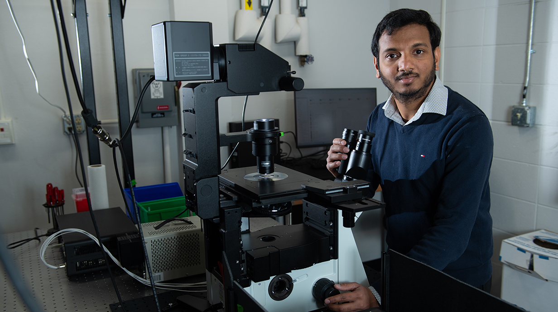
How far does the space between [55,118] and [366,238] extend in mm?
2191

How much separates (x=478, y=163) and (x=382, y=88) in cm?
226

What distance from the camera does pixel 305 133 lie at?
2.72m

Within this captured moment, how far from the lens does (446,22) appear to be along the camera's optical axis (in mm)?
2625

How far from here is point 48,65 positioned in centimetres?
241

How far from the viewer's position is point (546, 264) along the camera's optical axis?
6.14 feet

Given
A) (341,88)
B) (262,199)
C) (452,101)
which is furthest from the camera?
(341,88)

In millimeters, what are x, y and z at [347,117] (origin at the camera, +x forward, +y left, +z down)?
(2822, -483, -271)

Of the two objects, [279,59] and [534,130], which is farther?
[534,130]

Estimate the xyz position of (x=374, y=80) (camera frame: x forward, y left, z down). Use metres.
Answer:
(3.20, -0.77, -0.61)

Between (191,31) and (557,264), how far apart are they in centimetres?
194

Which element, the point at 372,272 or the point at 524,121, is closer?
the point at 372,272

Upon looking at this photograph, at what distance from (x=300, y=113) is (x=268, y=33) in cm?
58

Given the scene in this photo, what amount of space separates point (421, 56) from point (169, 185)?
4.62 feet

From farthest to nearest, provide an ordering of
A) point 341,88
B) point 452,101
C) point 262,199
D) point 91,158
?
1. point 341,88
2. point 91,158
3. point 452,101
4. point 262,199

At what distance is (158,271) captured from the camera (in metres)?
1.17

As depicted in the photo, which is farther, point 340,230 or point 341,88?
point 341,88

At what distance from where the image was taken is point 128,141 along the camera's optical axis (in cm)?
231

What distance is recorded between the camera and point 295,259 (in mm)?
882

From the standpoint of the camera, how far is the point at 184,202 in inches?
62.9

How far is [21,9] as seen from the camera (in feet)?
7.58

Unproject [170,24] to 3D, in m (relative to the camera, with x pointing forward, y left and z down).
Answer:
(0.79, 0.21, -0.26)

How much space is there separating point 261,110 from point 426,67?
1.72 m
